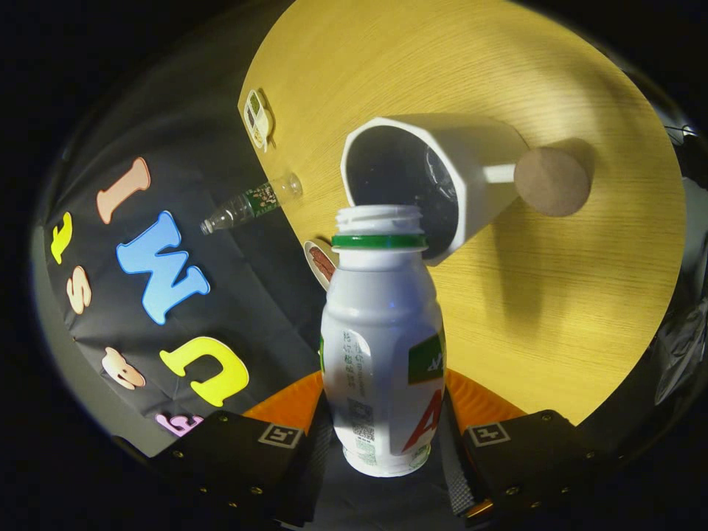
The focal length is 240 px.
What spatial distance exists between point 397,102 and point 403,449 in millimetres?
331

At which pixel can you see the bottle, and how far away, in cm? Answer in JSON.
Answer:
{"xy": [383, 346], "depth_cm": 7.9}

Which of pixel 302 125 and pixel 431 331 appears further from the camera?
pixel 302 125

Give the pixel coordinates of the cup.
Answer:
(441, 178)

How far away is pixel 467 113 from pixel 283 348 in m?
0.881

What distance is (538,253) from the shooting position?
0.196 metres

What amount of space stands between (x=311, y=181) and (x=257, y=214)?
135mm

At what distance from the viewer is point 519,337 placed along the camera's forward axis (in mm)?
273

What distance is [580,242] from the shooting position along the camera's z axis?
14.9cm

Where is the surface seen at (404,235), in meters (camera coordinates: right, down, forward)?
(0.018, -0.012, 0.083)

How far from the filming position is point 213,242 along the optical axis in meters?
0.704

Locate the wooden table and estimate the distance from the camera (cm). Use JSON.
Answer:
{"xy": [574, 309], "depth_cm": 18.2}

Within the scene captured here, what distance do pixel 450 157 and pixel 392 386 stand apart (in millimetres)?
110

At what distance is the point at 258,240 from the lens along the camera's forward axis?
757 millimetres

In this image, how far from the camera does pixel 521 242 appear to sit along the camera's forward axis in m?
0.206

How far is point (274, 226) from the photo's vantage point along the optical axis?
2.536ft

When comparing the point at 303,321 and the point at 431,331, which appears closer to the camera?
the point at 431,331

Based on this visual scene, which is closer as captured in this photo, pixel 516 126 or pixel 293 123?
pixel 516 126

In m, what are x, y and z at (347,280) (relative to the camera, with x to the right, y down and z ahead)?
(-0.002, 0.006, 0.088)

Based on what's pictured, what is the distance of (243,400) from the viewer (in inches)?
28.76
